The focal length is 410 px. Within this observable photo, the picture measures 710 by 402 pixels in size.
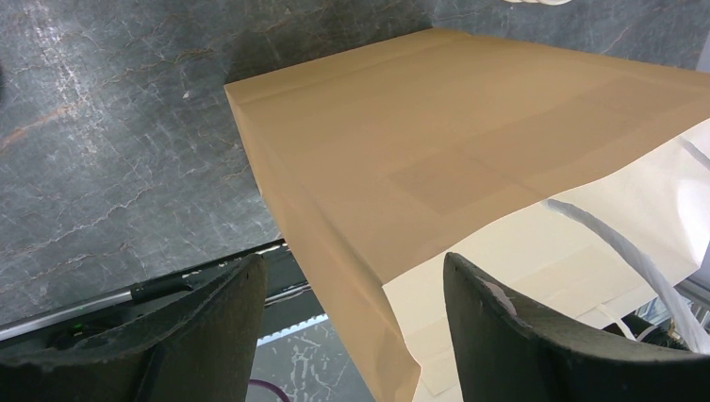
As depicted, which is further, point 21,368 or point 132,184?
point 132,184

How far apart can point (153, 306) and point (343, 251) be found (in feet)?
1.002

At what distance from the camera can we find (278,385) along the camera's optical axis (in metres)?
0.517

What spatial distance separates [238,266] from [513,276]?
17.6cm

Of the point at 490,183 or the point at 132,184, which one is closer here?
the point at 490,183

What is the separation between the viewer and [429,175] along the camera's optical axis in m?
0.168

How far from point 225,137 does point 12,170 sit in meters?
0.154

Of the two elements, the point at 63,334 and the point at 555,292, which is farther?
the point at 63,334

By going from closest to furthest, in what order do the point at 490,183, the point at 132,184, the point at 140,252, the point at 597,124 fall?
1. the point at 490,183
2. the point at 597,124
3. the point at 132,184
4. the point at 140,252

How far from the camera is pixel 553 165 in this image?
0.160 m

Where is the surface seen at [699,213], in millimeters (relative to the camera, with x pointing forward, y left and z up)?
(229, -197, -7)

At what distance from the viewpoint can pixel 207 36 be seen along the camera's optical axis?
31.8 cm

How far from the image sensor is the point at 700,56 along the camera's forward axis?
0.618 metres

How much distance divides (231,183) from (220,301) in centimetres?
29.3

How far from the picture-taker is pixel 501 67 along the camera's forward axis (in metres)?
0.254

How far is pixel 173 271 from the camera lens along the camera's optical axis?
0.391 metres

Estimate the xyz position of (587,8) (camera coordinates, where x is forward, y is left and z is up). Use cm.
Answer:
(47.4, -27.2, 22.5)

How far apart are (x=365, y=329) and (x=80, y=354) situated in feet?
0.426

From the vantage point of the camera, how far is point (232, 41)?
327 millimetres

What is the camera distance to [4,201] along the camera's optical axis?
1.003ft

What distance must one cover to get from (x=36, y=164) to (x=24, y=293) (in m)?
0.118

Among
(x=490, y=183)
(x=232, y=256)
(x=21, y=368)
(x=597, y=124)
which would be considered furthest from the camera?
(x=232, y=256)

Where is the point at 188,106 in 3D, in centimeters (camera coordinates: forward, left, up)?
(33.3, 13.6, 7.7)
